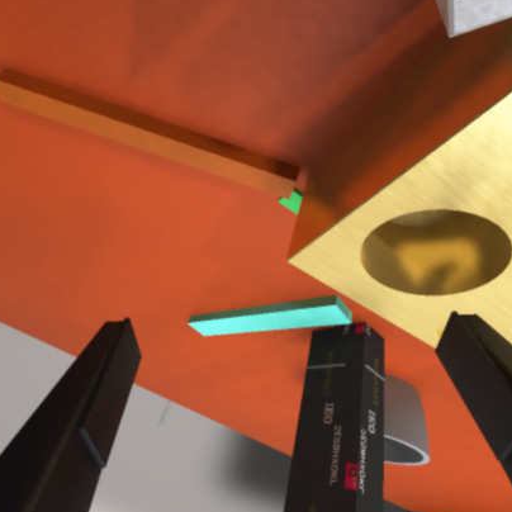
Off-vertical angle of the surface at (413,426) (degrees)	2
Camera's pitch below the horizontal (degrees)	36
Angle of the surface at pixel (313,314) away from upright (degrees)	89
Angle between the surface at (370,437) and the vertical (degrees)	0
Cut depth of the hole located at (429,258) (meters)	0.037
